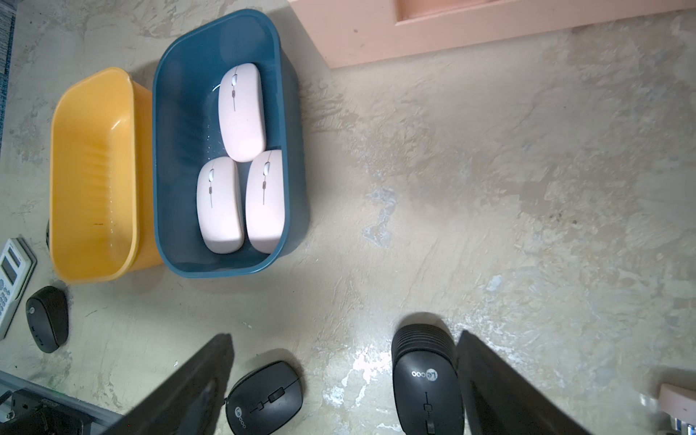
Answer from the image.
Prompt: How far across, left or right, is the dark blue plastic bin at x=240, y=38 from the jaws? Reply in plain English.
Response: 0.117 m to the left to line up with the dark blue plastic bin.

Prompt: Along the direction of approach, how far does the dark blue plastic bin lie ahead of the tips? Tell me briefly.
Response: Roughly 0.261 m ahead of the tips.

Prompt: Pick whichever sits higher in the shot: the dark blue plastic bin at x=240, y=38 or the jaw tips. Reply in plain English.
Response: The dark blue plastic bin at x=240, y=38 is higher in the shot.

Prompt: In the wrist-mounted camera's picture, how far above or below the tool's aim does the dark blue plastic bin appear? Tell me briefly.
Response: About 0.131 m up.

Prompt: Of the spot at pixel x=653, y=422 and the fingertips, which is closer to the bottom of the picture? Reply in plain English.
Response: The spot at pixel x=653, y=422 is nearer the bottom of the picture than the fingertips.

